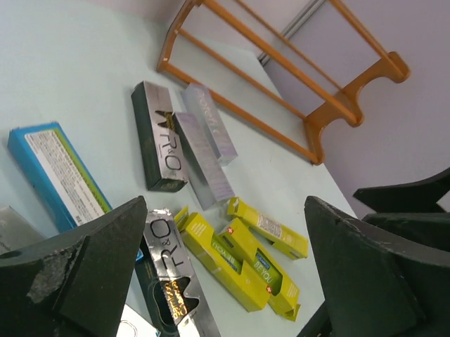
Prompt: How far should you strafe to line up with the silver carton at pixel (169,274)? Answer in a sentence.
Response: That's 6.4 cm to the left.

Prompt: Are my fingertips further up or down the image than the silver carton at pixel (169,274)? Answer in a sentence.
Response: In the image, the fingertips appear further up.

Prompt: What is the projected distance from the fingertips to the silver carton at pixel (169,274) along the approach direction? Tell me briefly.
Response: Estimated 2.4 cm.

